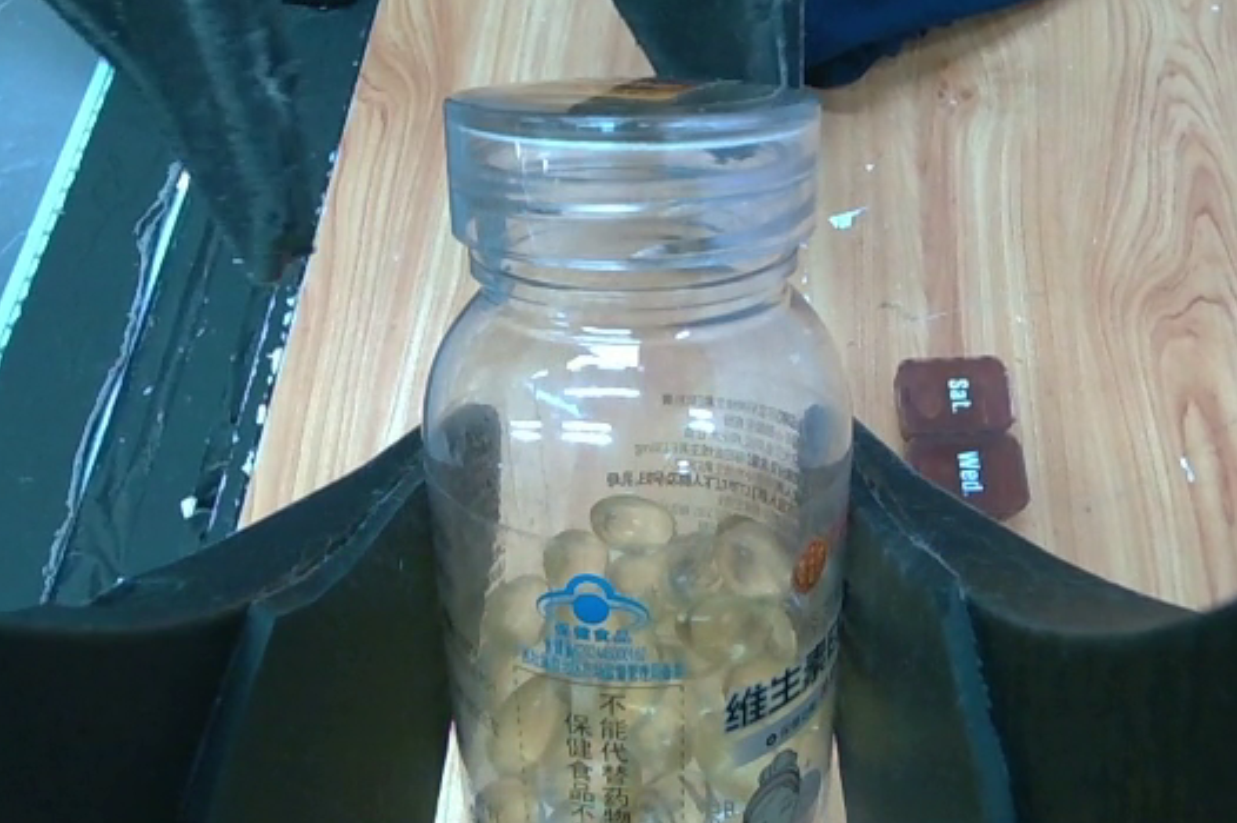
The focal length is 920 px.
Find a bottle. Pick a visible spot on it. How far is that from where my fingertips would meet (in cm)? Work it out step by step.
Where the fingertips would meet: at (649, 425), depth ≈ 14.9 cm
Bottle: at (638, 335), depth ≈ 8.6 cm
Forward = object depth − fingertip depth = 8.6 − 14.9 = -6.3 cm
Right of the fingertips ≈ 0.2 cm
Down from the fingertips ≈ -1.7 cm
Total distance = √(forward² + right² + down²) = √((-6.3)² + 0.2² + (-1.7)²) = 6.5 cm
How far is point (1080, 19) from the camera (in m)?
0.42
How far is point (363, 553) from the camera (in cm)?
8.8
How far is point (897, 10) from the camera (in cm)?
38.5
